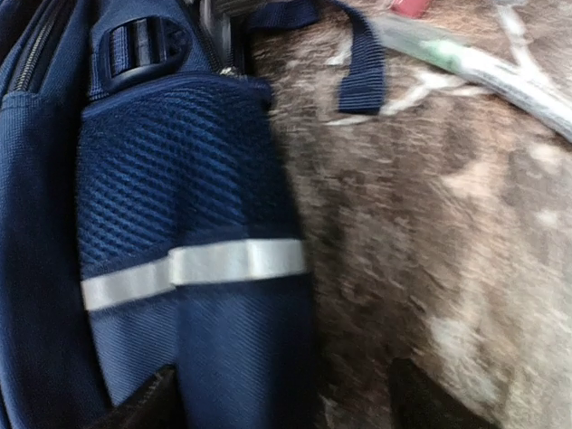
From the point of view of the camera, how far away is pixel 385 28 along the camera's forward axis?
0.357 ft

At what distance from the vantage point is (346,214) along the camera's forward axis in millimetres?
121

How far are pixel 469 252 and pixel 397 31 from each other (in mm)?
88

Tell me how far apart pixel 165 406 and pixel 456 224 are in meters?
0.11

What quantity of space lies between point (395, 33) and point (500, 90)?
0.156ft

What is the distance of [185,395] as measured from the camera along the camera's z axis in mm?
80

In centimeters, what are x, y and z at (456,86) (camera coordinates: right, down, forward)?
(6.2, -4.6, 9.4)

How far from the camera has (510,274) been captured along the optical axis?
81mm

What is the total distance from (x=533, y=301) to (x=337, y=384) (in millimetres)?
83

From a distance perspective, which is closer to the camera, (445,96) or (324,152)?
(445,96)

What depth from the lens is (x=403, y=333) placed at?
102 mm

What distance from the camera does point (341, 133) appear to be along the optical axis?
124 mm

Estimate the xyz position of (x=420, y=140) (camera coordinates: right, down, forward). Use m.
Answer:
(0.049, -0.027, 0.103)

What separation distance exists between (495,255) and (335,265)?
0.06m

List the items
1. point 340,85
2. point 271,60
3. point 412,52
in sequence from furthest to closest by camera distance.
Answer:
1. point 271,60
2. point 340,85
3. point 412,52

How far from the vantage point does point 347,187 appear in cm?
12.1

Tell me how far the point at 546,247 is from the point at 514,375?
1.72 inches

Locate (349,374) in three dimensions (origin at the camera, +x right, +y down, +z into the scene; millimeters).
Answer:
(26, 65, 114)

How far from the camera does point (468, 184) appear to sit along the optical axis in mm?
92

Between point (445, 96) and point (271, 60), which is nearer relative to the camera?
point (445, 96)

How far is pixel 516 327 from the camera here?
7.7 cm

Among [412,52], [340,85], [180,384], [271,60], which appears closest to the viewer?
[180,384]
